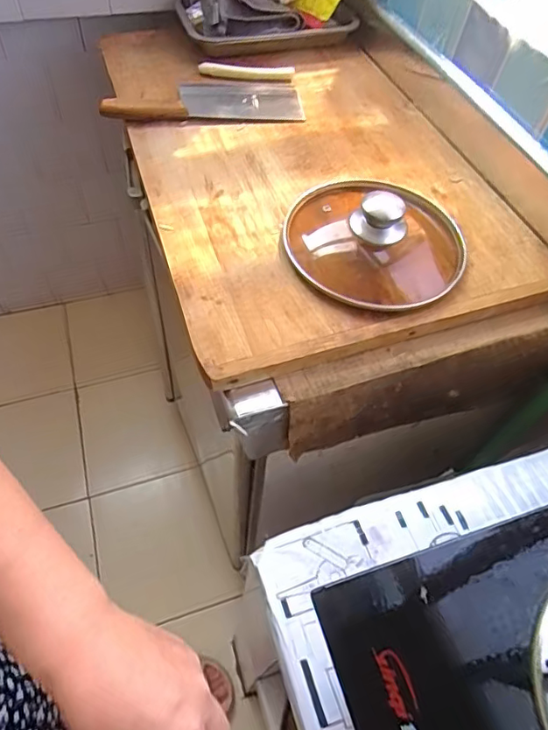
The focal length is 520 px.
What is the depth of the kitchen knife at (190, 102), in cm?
79.0
